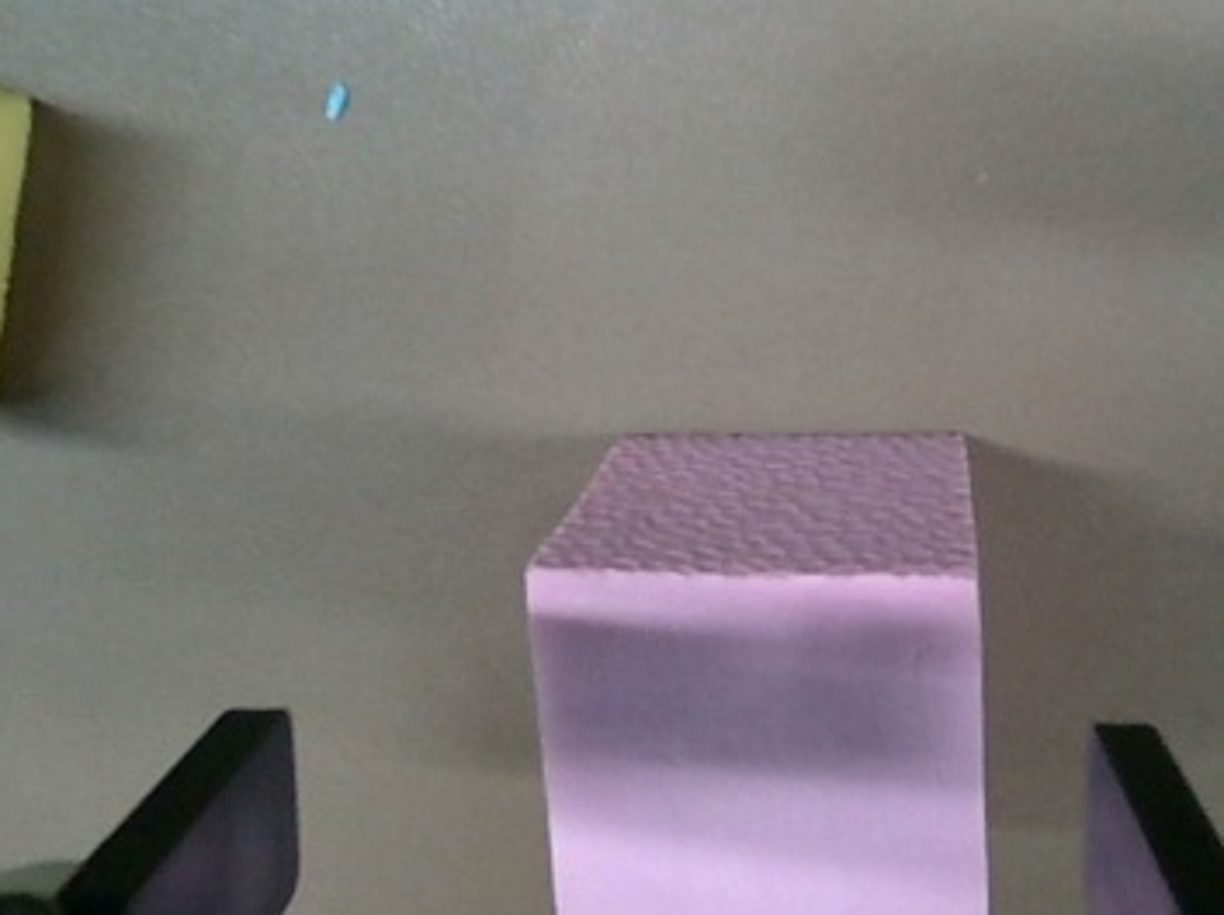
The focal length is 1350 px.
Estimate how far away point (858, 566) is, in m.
0.178
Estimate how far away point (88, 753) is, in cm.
25.8
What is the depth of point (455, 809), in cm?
25.3
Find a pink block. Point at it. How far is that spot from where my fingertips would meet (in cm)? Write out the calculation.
Where the fingertips would meet: pixel (692, 789), depth ≈ 16.4 cm
Pink block: pixel (754, 604), depth ≈ 17.6 cm
Ahead = object depth - fingertip depth = 17.6 - 16.4 = 1.2 cm
Right of the fingertips ≈ 0.7 cm
Down from the fingertips ≈ -2.0 cm
Total distance = √(ahead² + right² + down²) = √(1.2² + 0.7² + (-2.0)²) = 2.4 cm
